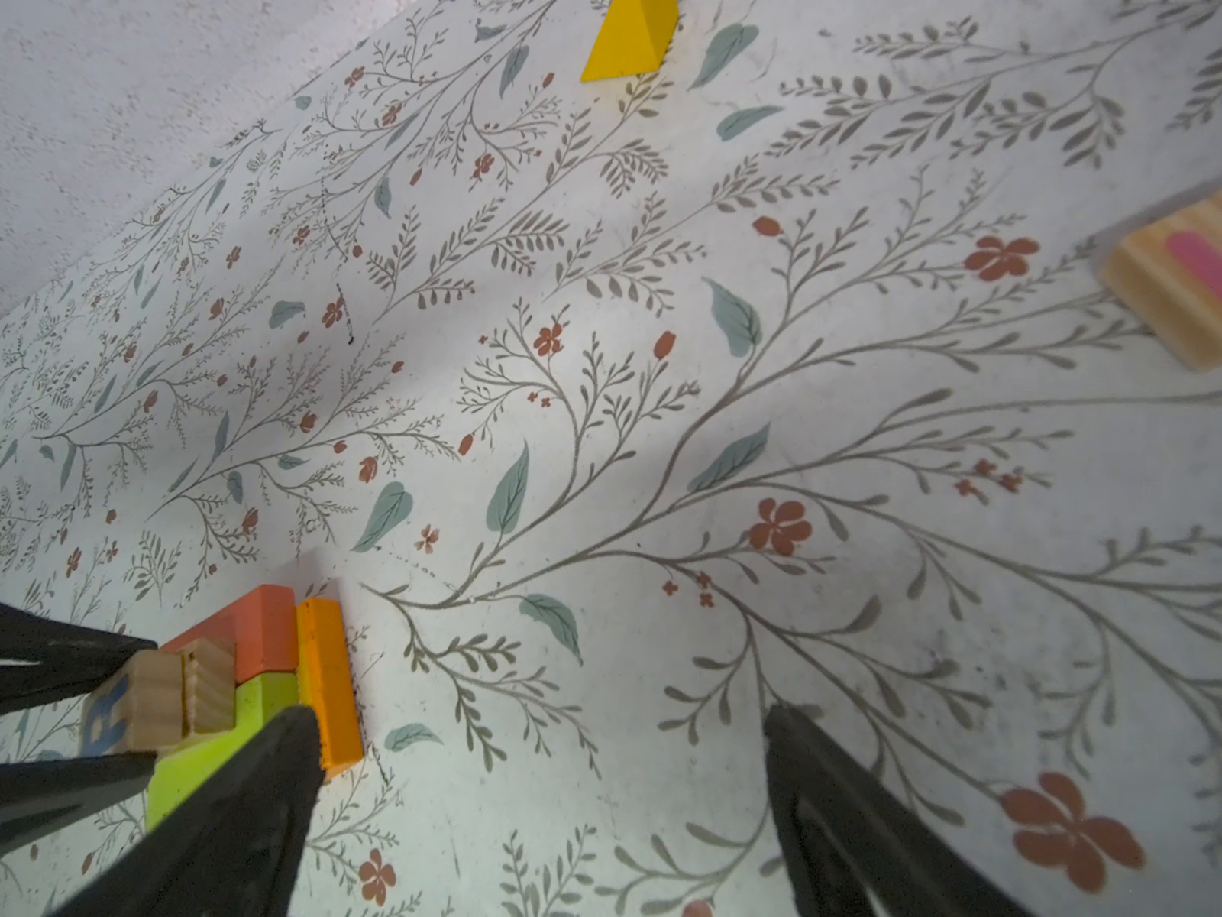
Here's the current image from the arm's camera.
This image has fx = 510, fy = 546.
How wide is the tan block @ (133, 708), for grasping purposes? -> 3.3 centimeters
Looking at this photo, what's the depth of the yellow wedge block @ (270, 692)? -> 17.7 centimeters
So how far away from us is the tan block @ (133, 708) in this picture? -> 15.4 centimeters
